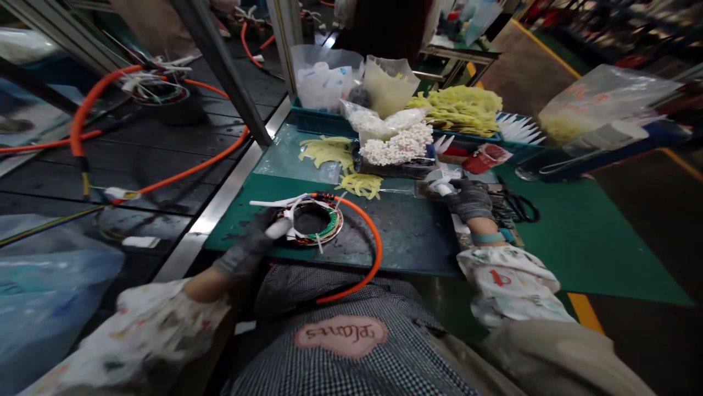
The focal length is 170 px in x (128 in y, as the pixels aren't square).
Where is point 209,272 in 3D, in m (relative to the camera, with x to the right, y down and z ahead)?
(-0.188, 0.132, 0.233)

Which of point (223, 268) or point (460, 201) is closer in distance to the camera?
point (223, 268)

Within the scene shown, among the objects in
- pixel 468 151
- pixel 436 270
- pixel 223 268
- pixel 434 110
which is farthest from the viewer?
pixel 468 151

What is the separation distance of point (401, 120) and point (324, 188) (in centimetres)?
24.6

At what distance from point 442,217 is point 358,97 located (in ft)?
1.385

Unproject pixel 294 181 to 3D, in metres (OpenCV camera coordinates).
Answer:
(-0.132, -0.055, 0.418)

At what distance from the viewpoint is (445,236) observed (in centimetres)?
39.0

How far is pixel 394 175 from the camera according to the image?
44.9 cm

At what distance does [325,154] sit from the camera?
0.464 metres

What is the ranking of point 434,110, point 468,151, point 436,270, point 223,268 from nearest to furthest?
1. point 223,268
2. point 436,270
3. point 434,110
4. point 468,151

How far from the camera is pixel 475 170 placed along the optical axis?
1.635 feet

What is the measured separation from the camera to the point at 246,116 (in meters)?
0.360

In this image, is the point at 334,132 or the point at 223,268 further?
the point at 334,132

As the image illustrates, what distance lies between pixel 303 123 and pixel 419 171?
1.163ft

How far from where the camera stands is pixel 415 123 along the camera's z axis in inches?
13.60

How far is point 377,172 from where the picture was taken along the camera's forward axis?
0.438 meters

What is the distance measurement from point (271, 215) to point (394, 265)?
0.268 metres

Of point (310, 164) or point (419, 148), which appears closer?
point (419, 148)

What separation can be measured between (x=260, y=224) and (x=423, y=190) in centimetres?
38.1

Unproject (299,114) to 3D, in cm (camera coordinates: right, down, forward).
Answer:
(-12.9, -29.0, 44.7)

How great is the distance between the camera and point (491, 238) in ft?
1.002

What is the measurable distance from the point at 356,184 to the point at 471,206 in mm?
248

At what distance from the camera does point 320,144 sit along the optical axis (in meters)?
0.479
